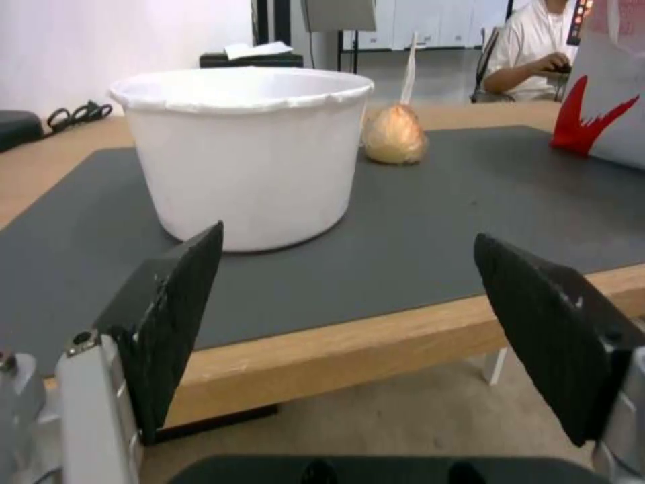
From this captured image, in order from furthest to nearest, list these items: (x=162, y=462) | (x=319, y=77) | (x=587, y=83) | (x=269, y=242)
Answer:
(x=162, y=462)
(x=587, y=83)
(x=319, y=77)
(x=269, y=242)

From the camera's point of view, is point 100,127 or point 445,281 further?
point 100,127

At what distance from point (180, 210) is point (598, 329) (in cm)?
26.2

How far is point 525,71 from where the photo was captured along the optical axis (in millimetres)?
1700

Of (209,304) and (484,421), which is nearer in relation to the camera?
(209,304)

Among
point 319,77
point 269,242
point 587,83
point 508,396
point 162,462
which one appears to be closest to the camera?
point 269,242

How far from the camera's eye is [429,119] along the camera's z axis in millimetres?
715

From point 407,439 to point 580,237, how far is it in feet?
2.848

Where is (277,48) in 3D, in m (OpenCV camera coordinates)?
(-0.098, -0.306, 0.675)

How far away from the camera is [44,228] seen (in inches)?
11.69

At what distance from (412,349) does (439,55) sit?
3378 millimetres

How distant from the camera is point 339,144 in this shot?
0.898ft

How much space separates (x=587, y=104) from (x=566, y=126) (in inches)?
1.67

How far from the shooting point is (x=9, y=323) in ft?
0.672

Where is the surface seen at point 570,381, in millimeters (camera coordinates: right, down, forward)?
(63, 27, 82)

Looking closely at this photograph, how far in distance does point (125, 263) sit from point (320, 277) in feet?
0.520

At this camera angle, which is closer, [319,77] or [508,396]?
[319,77]

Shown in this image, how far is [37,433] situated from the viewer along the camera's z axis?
0.071m

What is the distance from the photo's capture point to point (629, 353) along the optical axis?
7.1 cm

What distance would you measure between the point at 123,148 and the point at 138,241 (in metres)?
0.285

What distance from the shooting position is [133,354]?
0.078m

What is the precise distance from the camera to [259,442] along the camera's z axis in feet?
3.367

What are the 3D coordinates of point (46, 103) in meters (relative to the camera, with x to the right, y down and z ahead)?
(-0.583, -0.220, 0.670)
